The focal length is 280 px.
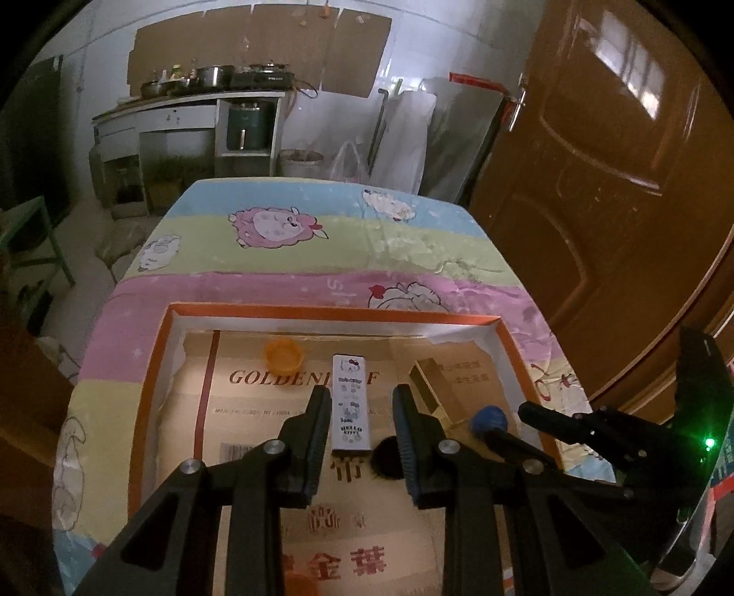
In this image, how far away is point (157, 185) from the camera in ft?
3.915

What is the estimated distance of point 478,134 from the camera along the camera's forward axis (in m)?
0.970

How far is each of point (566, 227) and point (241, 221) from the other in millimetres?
706

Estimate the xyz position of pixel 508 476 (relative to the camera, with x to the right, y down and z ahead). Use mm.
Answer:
(42, 45, 65)

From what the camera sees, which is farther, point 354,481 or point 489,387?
point 489,387

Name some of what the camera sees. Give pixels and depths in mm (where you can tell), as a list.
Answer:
- cloth-covered table (321, 239): 333 mm
- blue ball (490, 420): 194 mm
- shiny gold box (434, 390): 199 mm
- kitchen counter (193, 99)
- brown door (620, 184)
- orange-rimmed cardboard tray (321, 313): 217 mm

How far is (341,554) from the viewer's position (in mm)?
128

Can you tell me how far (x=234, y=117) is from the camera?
3.606 ft

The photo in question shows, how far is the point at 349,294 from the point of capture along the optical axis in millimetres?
279

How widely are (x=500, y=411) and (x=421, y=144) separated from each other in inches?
50.70

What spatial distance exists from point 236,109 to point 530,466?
170.1 centimetres

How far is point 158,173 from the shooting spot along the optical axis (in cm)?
124.1

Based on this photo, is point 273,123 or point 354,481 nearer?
point 354,481

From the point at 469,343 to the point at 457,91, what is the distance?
161.3 centimetres

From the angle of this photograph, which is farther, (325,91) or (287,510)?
(325,91)

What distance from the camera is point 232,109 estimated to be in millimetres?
1060

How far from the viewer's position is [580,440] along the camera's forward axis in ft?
0.459

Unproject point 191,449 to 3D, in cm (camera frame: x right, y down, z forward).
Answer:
(-11.2, 8.3, 14.4)
